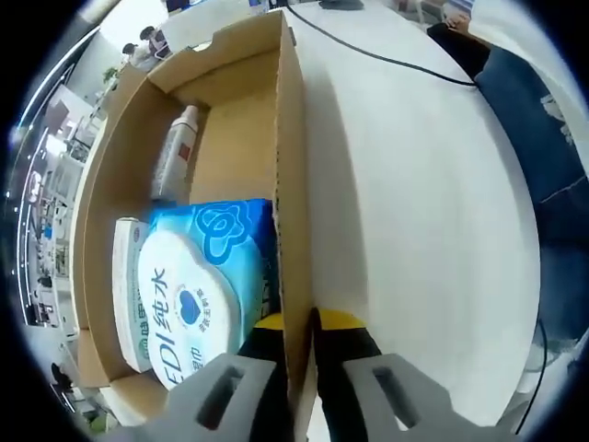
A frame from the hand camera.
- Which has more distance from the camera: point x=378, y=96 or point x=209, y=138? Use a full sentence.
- Depth comparison of point x=209, y=138 and point x=378, y=96: the farther is point x=209, y=138.
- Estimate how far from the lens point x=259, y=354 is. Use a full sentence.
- The distance from the camera to point x=259, y=354 comes out to 6.2 centimetres.
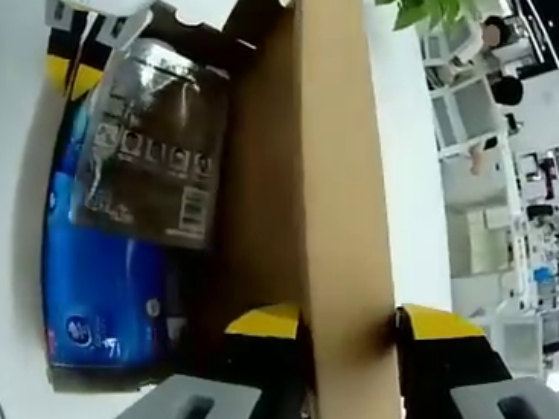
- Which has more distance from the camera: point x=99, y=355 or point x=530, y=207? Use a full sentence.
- Depth comparison of point x=530, y=207 and point x=99, y=355: the farther is point x=530, y=207.
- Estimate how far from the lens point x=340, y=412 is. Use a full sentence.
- The distance from the camera to point x=340, y=412 comes out to 8.8 centimetres.
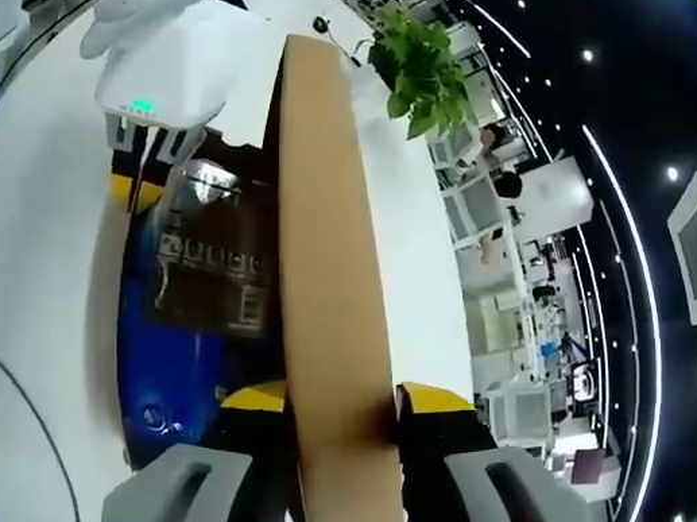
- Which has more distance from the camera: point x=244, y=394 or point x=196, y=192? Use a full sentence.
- Depth comparison of point x=196, y=192 and point x=244, y=394: the farther is point x=196, y=192.
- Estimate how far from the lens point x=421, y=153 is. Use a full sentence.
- The distance from the camera to point x=421, y=153 comes out to 103.4 centimetres.
